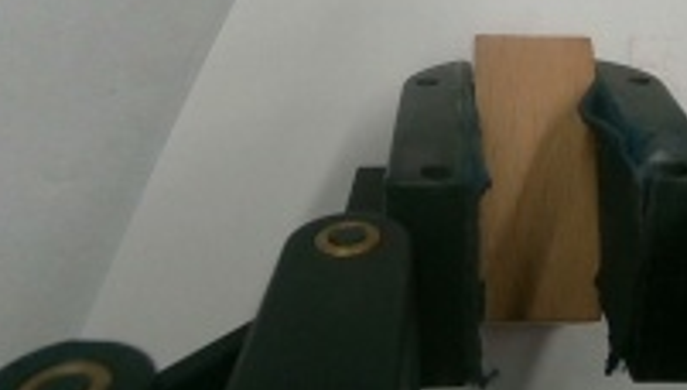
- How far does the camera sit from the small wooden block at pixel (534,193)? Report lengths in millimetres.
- Close to 98 millimetres.
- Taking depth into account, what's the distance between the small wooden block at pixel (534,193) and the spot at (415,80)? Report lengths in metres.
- 0.025 metres or so.
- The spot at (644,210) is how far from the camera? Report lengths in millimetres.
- Roughly 77 millimetres from the viewpoint.
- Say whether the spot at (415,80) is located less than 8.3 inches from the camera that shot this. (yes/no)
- yes
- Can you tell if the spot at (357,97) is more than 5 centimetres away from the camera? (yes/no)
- yes
